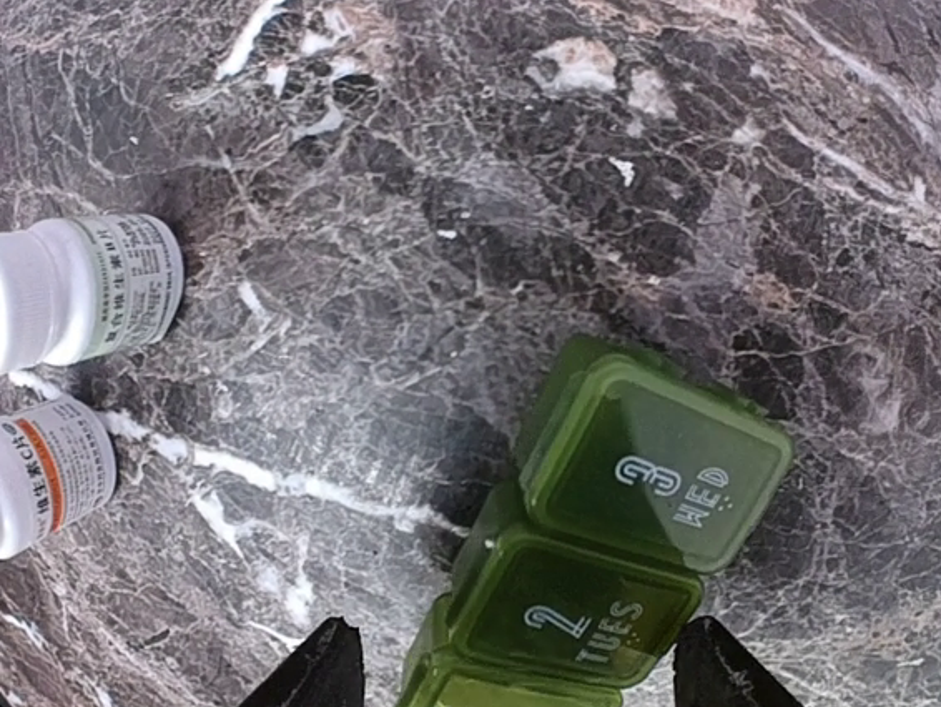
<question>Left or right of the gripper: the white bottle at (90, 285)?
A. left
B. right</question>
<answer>A</answer>
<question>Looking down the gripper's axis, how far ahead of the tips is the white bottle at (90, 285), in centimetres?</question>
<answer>2.1 cm</answer>
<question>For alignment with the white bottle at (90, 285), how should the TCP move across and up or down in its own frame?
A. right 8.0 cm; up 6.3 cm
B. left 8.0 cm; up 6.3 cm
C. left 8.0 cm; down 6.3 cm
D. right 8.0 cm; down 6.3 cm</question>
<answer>B</answer>
